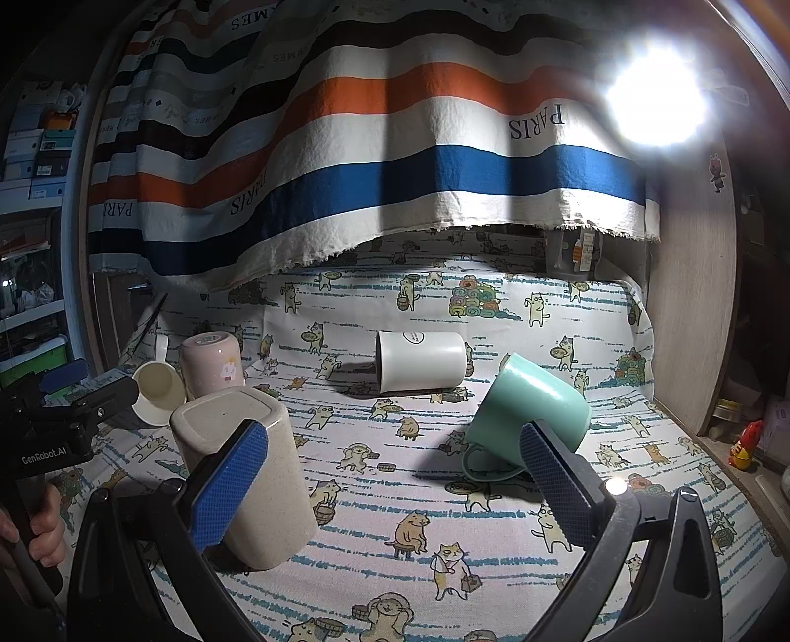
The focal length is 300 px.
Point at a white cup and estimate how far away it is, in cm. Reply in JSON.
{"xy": [420, 360], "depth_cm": 36.7}
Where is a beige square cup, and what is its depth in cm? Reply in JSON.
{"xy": [276, 494], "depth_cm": 14.0}
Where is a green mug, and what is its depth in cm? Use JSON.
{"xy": [529, 410], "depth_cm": 21.0}
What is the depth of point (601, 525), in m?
0.051
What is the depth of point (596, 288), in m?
0.396
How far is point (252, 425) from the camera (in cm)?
9.9
